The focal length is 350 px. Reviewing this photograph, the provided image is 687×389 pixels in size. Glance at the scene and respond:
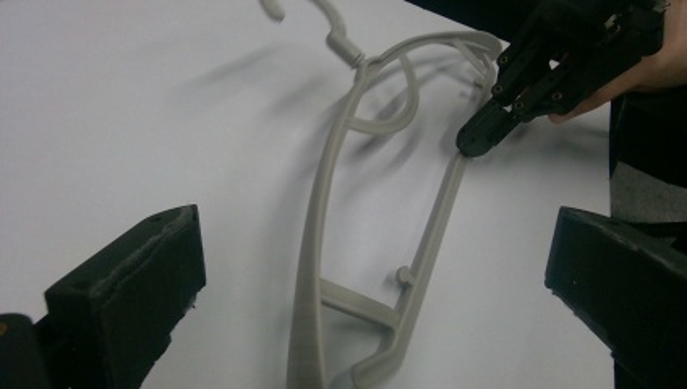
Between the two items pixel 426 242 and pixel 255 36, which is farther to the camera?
pixel 255 36

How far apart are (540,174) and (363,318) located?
20.3 centimetres

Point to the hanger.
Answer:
(320, 201)

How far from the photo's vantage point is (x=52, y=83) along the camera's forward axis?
0.815 ft

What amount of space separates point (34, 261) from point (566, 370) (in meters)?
0.270

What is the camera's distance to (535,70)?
0.237m

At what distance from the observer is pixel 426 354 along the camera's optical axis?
0.173 meters

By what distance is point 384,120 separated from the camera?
296 mm

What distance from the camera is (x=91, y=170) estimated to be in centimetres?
20.6

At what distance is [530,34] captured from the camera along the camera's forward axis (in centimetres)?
23.9

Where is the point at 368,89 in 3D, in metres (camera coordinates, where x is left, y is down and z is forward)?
(-0.023, -0.096, 0.321)

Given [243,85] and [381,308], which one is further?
[243,85]

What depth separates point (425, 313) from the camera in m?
0.187

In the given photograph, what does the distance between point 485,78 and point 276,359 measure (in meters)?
0.342

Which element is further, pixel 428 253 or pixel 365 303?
pixel 428 253

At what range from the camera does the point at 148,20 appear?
0.327 meters

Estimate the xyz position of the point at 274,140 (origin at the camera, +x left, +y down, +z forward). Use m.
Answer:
(0.050, -0.039, 0.253)

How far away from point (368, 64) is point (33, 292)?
299mm
